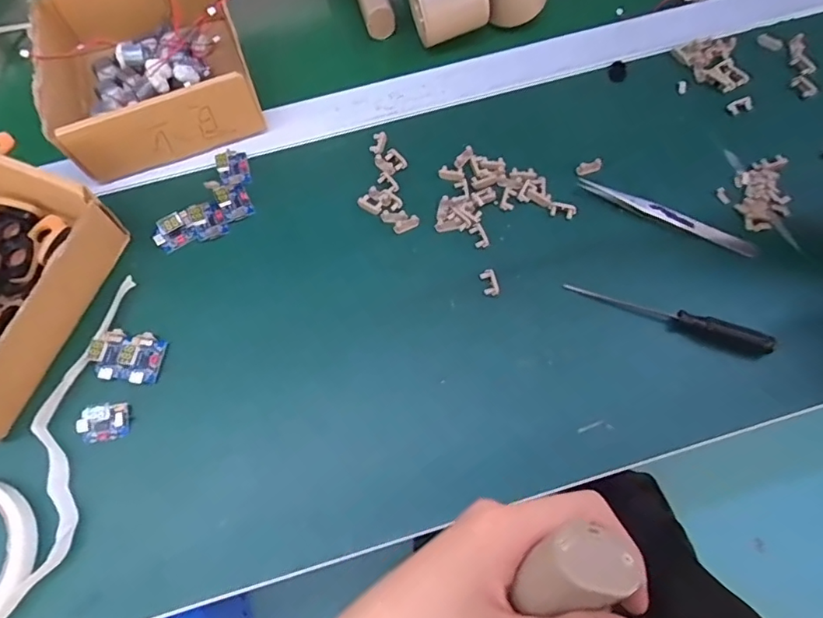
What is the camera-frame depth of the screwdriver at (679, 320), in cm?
34.7
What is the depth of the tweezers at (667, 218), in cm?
38.2
